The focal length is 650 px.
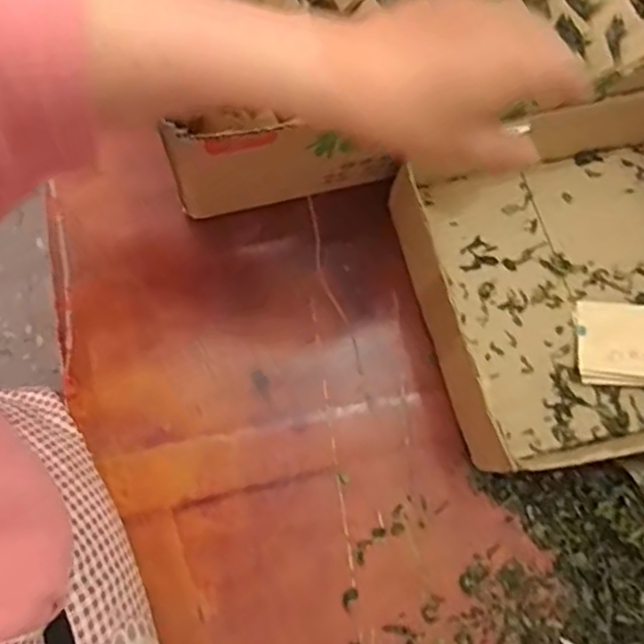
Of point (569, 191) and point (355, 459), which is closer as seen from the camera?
point (355, 459)

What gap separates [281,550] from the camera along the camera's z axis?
45.4 centimetres

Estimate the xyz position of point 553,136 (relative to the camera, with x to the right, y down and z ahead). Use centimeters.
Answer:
(18.3, -14.8, 51.6)

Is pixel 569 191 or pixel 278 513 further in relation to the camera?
pixel 569 191

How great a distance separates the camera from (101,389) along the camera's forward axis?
465 mm

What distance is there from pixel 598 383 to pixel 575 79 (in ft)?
0.848

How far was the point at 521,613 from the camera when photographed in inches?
17.96

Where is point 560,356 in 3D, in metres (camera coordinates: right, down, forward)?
(0.168, 0.022, 0.482)

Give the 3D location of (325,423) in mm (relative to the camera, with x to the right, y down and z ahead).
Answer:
(1, 69, 468)

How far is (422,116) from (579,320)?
0.265m

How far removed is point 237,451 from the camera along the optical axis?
18.21 inches

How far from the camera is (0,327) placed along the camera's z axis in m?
1.316

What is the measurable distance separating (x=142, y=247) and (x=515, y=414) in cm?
29.5

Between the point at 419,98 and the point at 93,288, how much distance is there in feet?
0.990

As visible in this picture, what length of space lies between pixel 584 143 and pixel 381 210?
176 millimetres

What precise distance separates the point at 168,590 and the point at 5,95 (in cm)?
32.8

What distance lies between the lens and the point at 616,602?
17.84 inches

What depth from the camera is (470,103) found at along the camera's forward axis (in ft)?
0.908

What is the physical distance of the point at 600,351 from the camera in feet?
1.570

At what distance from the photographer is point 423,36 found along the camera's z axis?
10.20 inches
